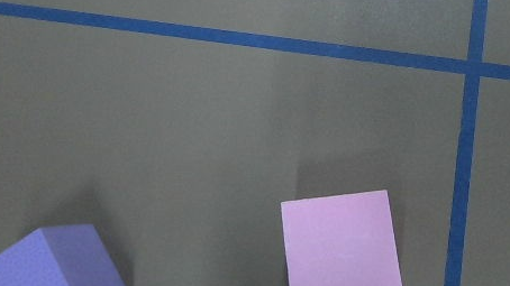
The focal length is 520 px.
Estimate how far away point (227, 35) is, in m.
0.37
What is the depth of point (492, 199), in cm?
33.4
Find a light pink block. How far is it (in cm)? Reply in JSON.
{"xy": [343, 267], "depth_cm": 27.0}
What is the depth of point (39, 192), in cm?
35.4
